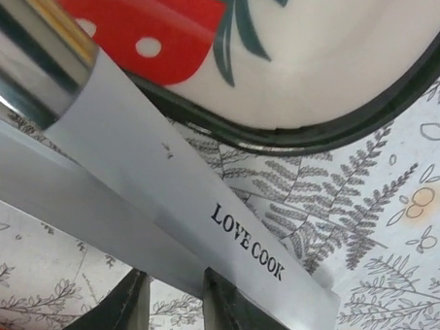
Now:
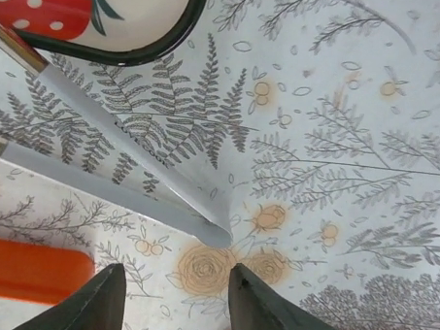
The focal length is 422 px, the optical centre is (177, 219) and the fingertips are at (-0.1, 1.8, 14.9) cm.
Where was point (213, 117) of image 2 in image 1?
[336, 219]
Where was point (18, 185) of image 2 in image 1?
out of view
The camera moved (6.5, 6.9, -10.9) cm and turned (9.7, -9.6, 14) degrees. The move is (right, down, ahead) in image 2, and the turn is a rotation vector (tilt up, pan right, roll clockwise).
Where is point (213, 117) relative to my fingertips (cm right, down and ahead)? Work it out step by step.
Match in image 1: (336, 219)
Lens distortion: small
Without the rotation = (336, 219) rotated by (-9.7, 9.6, -14) degrees = (428, 242)
Parallax in x = 428 − 213 = 215 px
Pixels from centre = 428 − 177 = 251 px
Depth = (focal length × move right − pixels from centre × move ahead) ÷ parallax = (422 × 6.5 − 251 × (-10.9)) ÷ 215 = (2743 − (-2735.9)) ÷ 215 = 5478.9 ÷ 215 = 25.5 cm
Right of the camera = (x − centre x) × depth ÷ focal length = (213 − 177) × 25.5 ÷ 422 = 2.2 cm
Down from the camera = (y − centre y) × depth ÷ focal length = (117 − 219) × 25.5 ÷ 422 = -6.2 cm
From the fingertips = (right, down, depth) − fingertips = (2.2, -6.2, 25.5) − (-0.1, 1.8, 14.9) = (2.3, -8.0, 10.6) cm
Between the fingers? no
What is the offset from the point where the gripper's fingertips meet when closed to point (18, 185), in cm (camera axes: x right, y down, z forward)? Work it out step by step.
Match in image 1: out of view, so can't triangulate
Depth by eye ≈ 26.1 cm
Right of the camera = (x − centre x) × depth ÷ focal length = (18 − 177) × 26.1 ÷ 422 = -9.8 cm
Down from the camera = (y − centre y) × depth ÷ focal length = (185 − 219) × 26.1 ÷ 422 = -2.1 cm
From the fingertips = (right, down, depth) − fingertips = (-9.8, -2.1, 26.1) − (-0.1, 1.8, 14.9) = (-9.7, -3.9, 11.2) cm
Between the fingers? no
